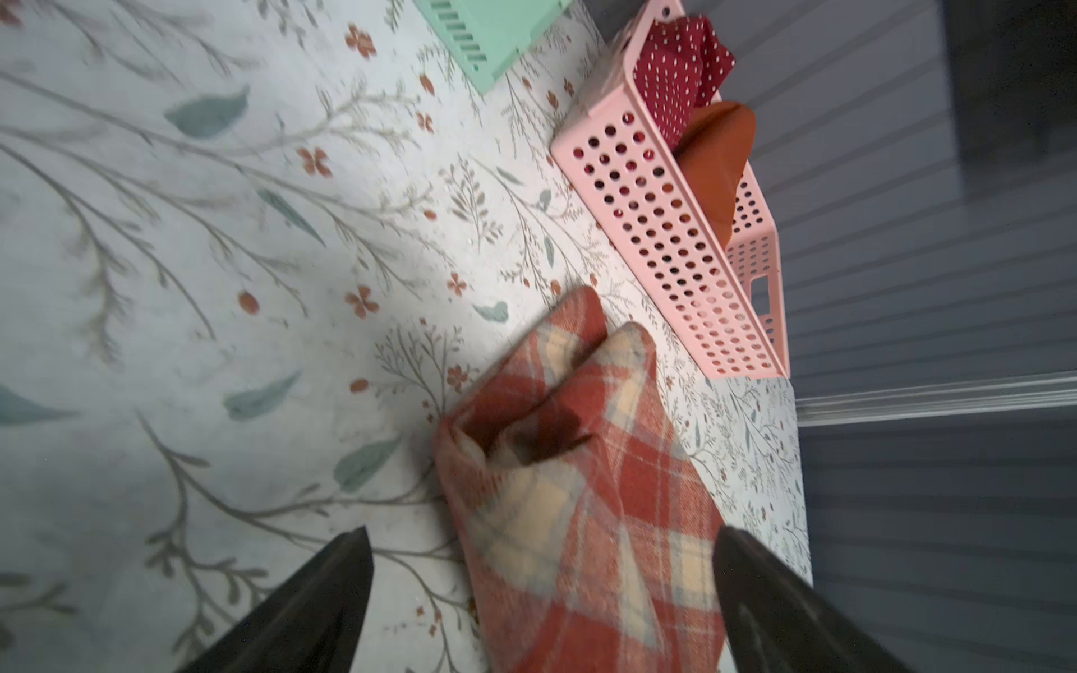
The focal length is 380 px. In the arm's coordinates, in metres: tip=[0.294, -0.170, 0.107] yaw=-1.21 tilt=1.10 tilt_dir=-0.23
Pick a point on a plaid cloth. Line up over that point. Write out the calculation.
Plaid cloth: pixel (589, 520)
Going straight down, the gripper lands at: (370, 526)
Offset right in the image: about 0.075 m
Offset up in the image: about 0.001 m
Image right, in the arm's axes = (cos(yaw), sin(yaw)) = (cos(-1.21), sin(-1.21)) = (0.353, -0.936)
Image up, in the arm's axes = (-sin(yaw), cos(yaw)) = (0.936, 0.353)
Move = offset right * image right + offset up * image up = 0.075 * (0.353, -0.936) + 0.001 * (0.936, 0.353) = (0.027, -0.070) m
Goal = tip + move = (0.294, -0.170) + (0.027, -0.070) = (0.321, -0.240) m
Distance to move = sqrt(0.027^2 + (-0.070)^2) = 0.075 m
Already lined up (within 0.02 m)? 0.075 >= 0.02, so no
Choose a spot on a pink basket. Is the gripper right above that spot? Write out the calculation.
Pink basket: pixel (611, 152)
Going straight down, the gripper lands at: (370, 526)
Offset right in the image: about 0.122 m
Offset up in the image: about 0.236 m
Image right, in the arm's axes = (cos(yaw), sin(yaw)) = (cos(-1.21), sin(-1.21)) = (0.353, -0.936)
Image up, in the arm's axes = (-sin(yaw), cos(yaw)) = (0.936, 0.353)
Move = offset right * image right + offset up * image up = 0.122 * (0.353, -0.936) + 0.236 * (0.936, 0.353) = (0.264, -0.031) m
Goal = tip + move = (0.294, -0.170) + (0.264, -0.031) = (0.558, -0.201) m
Distance to move = sqrt(0.264^2 + (-0.031)^2) = 0.266 m
Lined up (within 0.02 m)? 0.266 >= 0.02, so no
